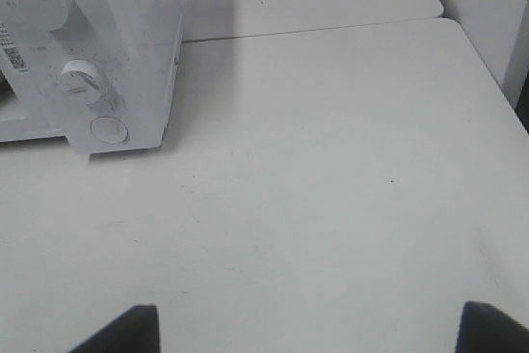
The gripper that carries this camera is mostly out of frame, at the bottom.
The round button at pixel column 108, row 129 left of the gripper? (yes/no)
yes
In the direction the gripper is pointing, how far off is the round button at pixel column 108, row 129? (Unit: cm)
Around 39.6 cm forward.
